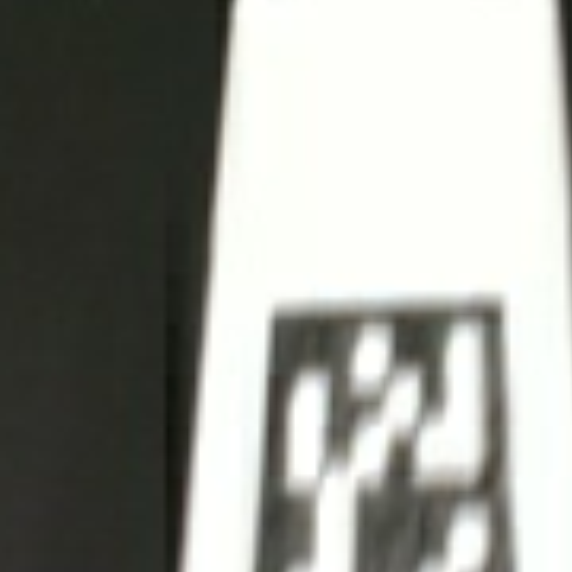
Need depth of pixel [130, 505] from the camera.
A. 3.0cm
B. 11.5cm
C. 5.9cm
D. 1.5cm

B

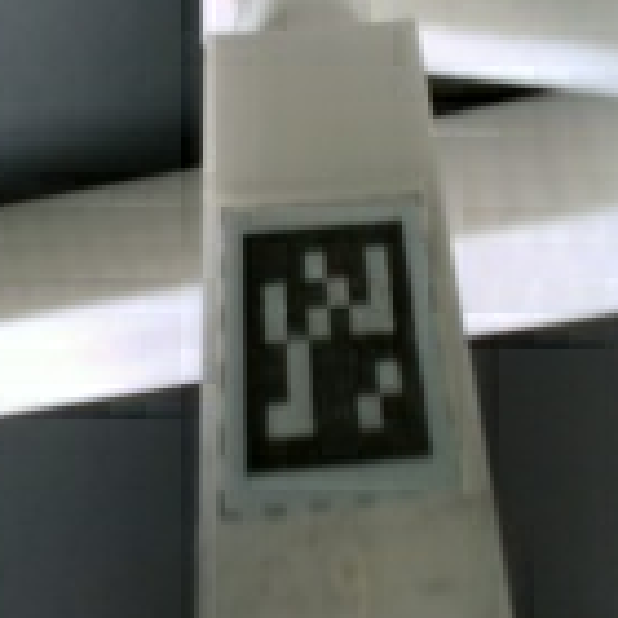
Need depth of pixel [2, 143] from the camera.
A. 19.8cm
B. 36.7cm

A

